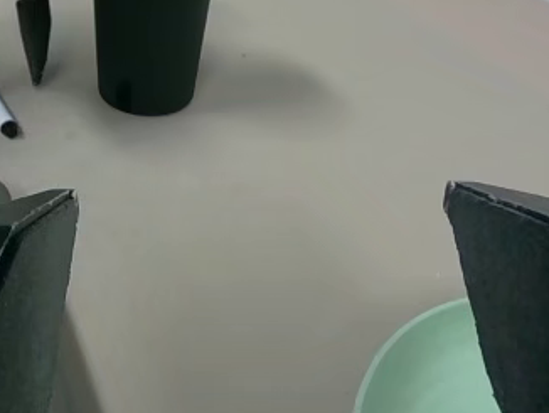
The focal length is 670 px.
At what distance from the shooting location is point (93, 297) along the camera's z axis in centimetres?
25.6

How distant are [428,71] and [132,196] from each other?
0.268 meters

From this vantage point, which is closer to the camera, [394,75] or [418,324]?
[418,324]

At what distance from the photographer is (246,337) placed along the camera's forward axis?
258 millimetres

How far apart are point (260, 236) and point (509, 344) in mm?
219

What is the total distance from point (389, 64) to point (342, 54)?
0.035m

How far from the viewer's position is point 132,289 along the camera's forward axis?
10.38 inches

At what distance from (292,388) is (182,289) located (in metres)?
0.059

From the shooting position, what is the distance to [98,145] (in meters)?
0.335

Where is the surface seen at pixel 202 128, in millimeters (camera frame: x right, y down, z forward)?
(-41, -44, 368)

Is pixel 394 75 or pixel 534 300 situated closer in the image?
pixel 534 300

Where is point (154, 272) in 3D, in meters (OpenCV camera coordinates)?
(-0.051, 0.027, 0.274)

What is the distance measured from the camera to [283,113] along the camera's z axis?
1.307 feet

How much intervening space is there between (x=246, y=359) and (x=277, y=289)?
0.041 m

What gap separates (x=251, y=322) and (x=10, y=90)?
0.204m

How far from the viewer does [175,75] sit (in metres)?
0.351

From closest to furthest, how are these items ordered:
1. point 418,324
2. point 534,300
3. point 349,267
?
point 534,300, point 418,324, point 349,267

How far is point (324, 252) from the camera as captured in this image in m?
0.308

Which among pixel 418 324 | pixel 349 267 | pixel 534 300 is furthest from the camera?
pixel 349 267

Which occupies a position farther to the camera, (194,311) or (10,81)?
(10,81)

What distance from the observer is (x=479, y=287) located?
0.324 ft

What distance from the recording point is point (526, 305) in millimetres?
86

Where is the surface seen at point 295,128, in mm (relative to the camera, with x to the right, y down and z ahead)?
(11, -46, 389)
